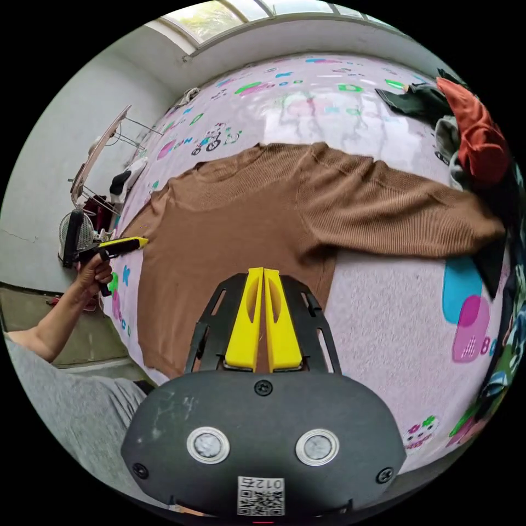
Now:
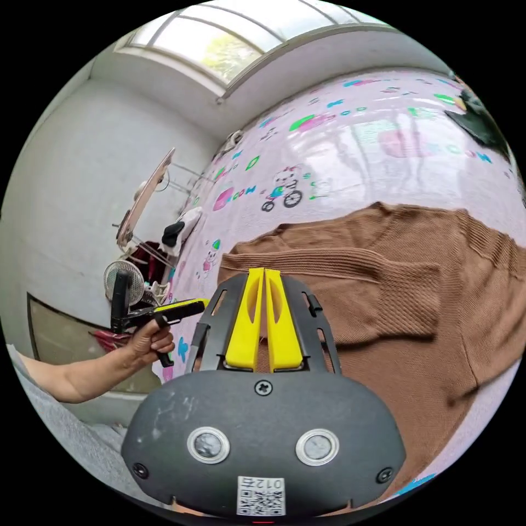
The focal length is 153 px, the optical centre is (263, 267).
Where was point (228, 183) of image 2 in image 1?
[173, 136]
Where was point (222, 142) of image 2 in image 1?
[179, 97]
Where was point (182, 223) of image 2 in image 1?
[129, 172]
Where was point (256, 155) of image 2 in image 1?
[201, 112]
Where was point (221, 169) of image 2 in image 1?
[170, 123]
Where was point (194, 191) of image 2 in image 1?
[143, 144]
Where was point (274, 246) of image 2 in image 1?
[193, 176]
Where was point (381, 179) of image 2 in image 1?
[273, 130]
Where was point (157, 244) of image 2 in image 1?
[104, 197]
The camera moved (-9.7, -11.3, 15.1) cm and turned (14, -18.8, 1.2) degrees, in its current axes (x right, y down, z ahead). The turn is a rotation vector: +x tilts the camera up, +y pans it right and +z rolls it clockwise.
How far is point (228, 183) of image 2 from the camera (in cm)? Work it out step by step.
Same point in image 1: (173, 136)
Lens distortion: too large to triangulate
Depth by eye ≈ 73.2 cm
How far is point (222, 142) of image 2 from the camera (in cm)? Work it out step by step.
Same point in image 1: (179, 97)
Lens distortion: too large to triangulate
Depth by eye ≈ 151.2 cm
